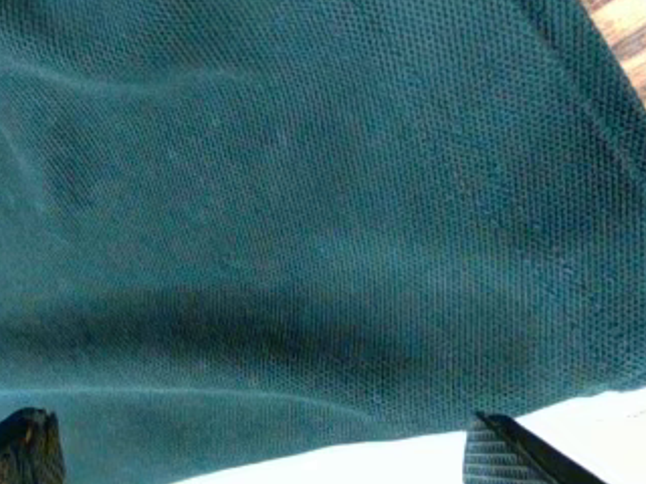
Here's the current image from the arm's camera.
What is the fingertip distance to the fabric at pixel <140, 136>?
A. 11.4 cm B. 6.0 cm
B
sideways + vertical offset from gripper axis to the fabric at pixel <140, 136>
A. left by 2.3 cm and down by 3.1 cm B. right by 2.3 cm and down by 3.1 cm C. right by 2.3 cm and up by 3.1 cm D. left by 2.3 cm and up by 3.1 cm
D
